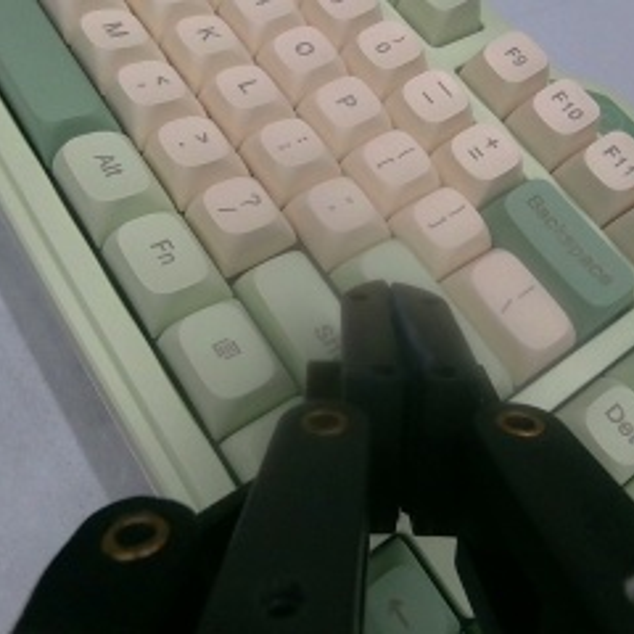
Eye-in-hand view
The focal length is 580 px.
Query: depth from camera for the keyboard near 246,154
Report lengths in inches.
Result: 5.0 inches
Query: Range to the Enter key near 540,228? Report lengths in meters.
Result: 0.125 meters
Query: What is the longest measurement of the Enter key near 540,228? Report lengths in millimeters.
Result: 35 millimeters
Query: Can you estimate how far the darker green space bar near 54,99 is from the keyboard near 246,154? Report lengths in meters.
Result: 0.042 meters
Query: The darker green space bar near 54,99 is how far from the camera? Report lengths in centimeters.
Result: 12.2 centimeters
